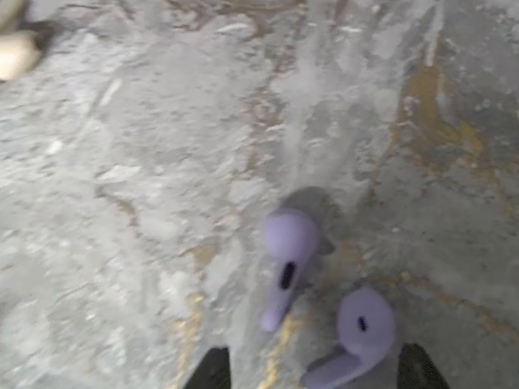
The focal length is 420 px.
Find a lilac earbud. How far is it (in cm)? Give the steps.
Location: (363, 315)
Opposite edges: (333, 388), (381, 295)
Span in pixels = √((381 - 333)² + (388 - 295)²) = 105 px
Real span ≈ 2.9 cm
Distance from the camera = focal length · real span / span in pixels = 420 · 2.9 / 105 = 11.6 cm
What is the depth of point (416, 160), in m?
0.126
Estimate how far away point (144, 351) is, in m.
0.131
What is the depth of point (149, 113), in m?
0.141
